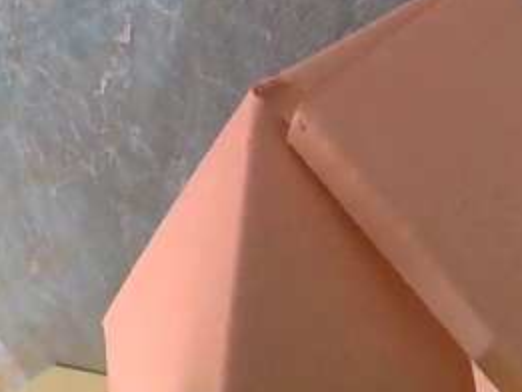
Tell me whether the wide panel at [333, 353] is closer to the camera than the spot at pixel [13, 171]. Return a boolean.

true

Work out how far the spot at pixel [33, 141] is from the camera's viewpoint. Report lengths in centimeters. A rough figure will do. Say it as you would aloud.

thirty-one centimetres

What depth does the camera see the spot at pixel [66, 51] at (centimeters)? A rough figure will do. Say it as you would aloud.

twenty-three centimetres

